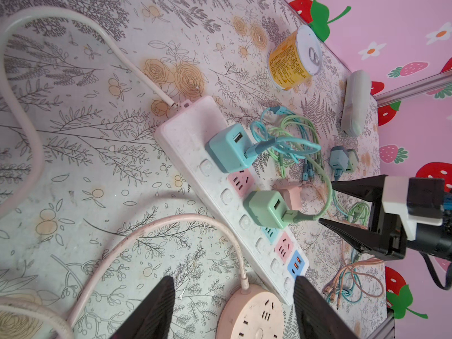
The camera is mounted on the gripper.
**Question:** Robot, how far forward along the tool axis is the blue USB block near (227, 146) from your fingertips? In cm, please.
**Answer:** 11.9 cm.

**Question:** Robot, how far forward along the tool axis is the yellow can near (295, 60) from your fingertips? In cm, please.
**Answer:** 28.5 cm.

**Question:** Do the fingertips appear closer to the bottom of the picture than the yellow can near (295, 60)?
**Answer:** Yes.

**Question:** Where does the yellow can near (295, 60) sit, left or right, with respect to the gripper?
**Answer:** Right.

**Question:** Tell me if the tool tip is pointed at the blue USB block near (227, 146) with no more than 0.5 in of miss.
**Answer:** No.

